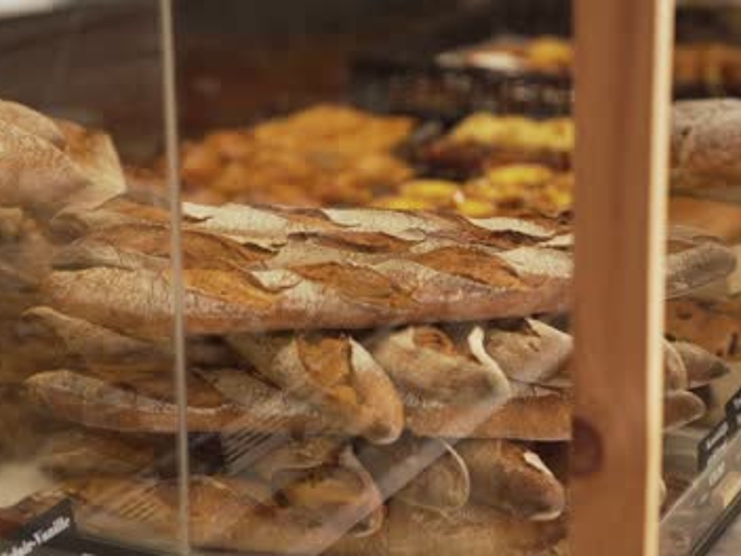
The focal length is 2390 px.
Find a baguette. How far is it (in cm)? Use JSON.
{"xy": [339, 274], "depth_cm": 178.3}
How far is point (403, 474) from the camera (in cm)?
175.1
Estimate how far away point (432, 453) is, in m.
1.745
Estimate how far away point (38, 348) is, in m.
1.771
